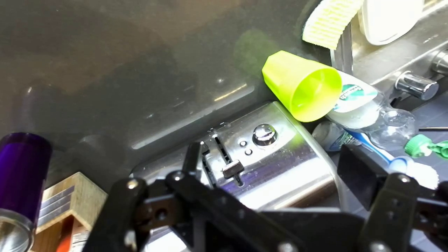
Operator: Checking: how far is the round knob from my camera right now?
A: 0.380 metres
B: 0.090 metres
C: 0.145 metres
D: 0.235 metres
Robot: A
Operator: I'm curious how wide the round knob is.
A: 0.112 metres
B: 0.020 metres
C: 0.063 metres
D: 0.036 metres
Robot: D
